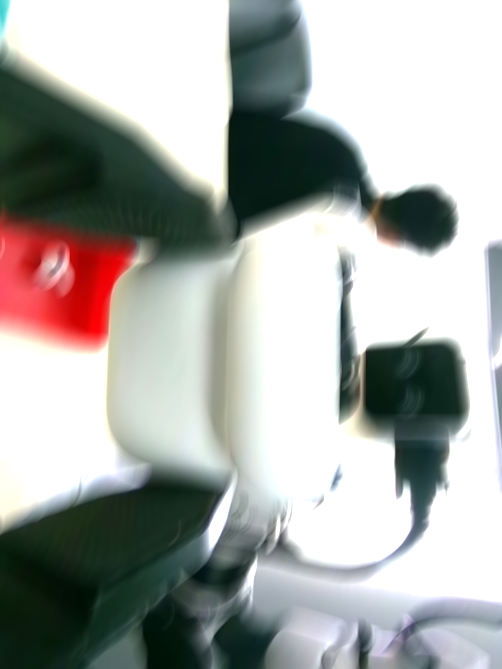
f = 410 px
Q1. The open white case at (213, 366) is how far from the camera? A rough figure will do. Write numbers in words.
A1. eighty-five millimetres

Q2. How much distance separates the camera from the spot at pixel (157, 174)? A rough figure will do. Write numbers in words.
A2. sixty-seven millimetres

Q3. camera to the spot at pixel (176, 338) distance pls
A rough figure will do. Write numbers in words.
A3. eighty-eight millimetres

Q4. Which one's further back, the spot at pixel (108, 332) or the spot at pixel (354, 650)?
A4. the spot at pixel (354, 650)

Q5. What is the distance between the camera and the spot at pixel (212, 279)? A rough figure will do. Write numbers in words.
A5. eighty-eight millimetres

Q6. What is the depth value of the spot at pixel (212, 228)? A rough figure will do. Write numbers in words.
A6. eighty-one millimetres

